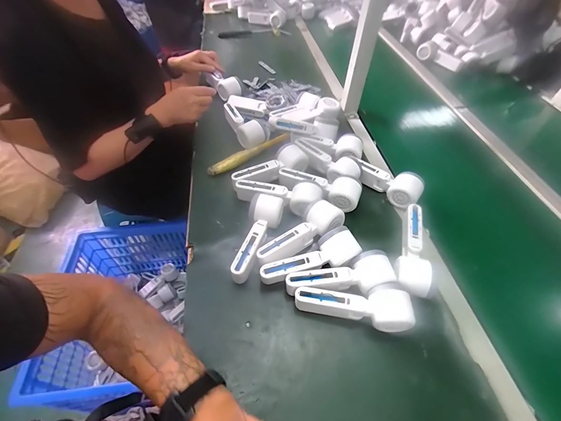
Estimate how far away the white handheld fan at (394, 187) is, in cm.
58.5
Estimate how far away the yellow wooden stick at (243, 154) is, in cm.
64.0
